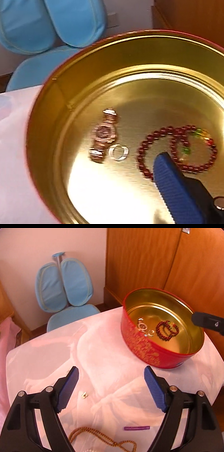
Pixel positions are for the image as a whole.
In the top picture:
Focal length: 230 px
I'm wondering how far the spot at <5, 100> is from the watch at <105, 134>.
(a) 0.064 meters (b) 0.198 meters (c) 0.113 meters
b

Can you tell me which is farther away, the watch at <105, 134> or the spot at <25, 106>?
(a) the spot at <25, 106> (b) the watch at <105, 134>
a

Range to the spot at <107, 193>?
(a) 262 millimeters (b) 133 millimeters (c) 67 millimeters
a

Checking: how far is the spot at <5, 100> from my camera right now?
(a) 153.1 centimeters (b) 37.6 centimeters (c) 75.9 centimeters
b

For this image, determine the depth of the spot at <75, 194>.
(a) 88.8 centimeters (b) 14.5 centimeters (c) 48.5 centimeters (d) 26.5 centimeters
d

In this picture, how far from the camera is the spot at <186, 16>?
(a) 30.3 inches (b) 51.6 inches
a

